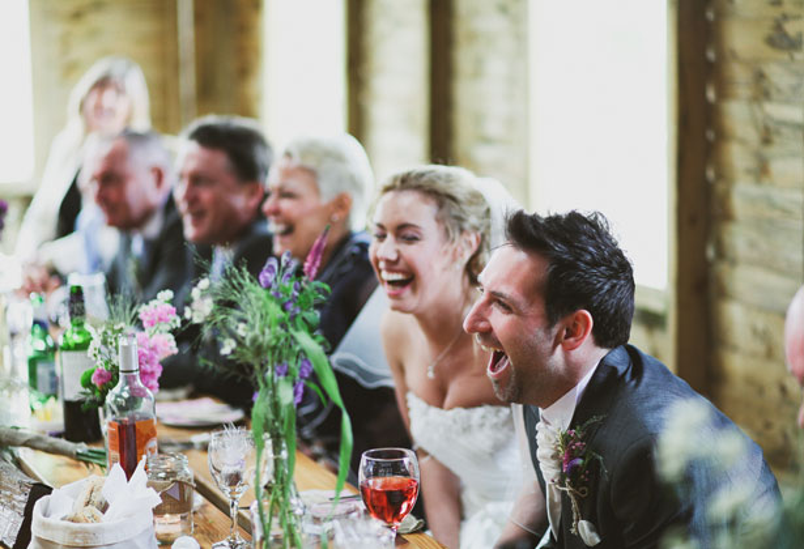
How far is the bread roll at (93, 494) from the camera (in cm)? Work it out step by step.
Endpoints: (101, 476), (101, 512)
True span ~ 5.3 cm
Span in the image = 512 - 476 = 36 px
Focal length ~ 2320 px
Distance from the camera = focal length * true span / span in the image = 2320 * 5.3 / 36 = 341.6 cm
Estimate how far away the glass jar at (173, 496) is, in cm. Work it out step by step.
Endpoints: (161, 452), (171, 544)
True span ~ 14.0 cm
Span in the image = sqrt((171 - 161)**2 + (544 - 452)**2) = 93 px
Distance from the camera = focal length * true span / span in the image = 2320 * 14.0 / 93 = 349.2 cm
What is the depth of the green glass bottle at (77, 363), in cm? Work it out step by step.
Endpoints: (69, 286), (84, 442)
True span ~ 27.3 cm
Span in the image = sqrt((84 - 69)**2 + (442 - 286)**2) = 157 px
Distance from the camera = focal length * true span / span in the image = 2320 * 27.3 / 157 = 403.4 cm
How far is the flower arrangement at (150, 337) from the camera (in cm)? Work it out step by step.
Endpoints: (171, 291), (86, 406)
True span ~ 22.9 cm
Span in the image = sqrt((171 - 86)**2 + (406 - 291)**2) = 143 px
Distance from the camera = focal length * true span / span in the image = 2320 * 22.9 / 143 = 371.5 cm
